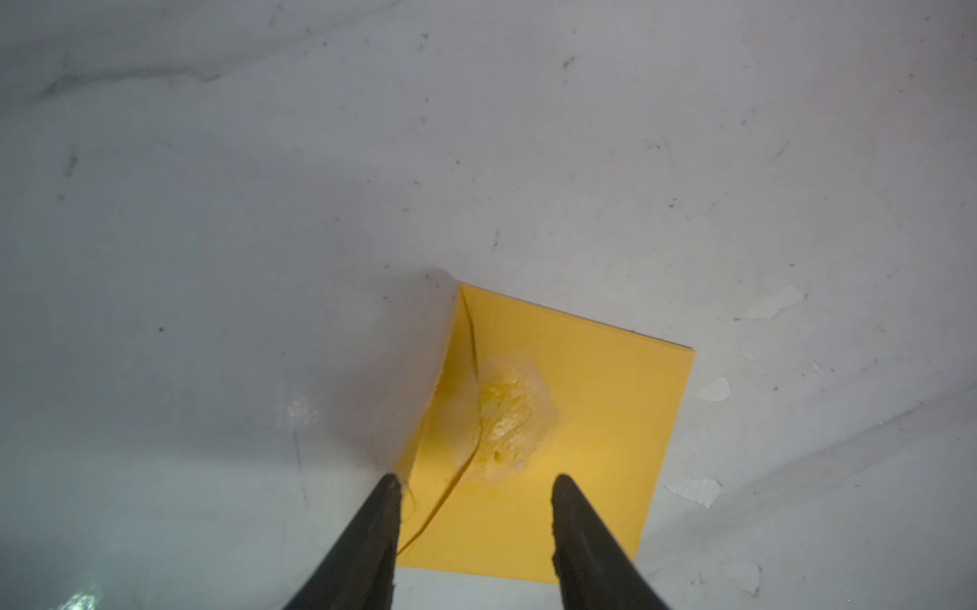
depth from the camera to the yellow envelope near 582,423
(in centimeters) 14.6 cm
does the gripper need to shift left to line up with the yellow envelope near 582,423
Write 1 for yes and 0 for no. 0
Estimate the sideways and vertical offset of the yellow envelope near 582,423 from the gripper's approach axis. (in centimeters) right 4.3 cm; down 2.2 cm
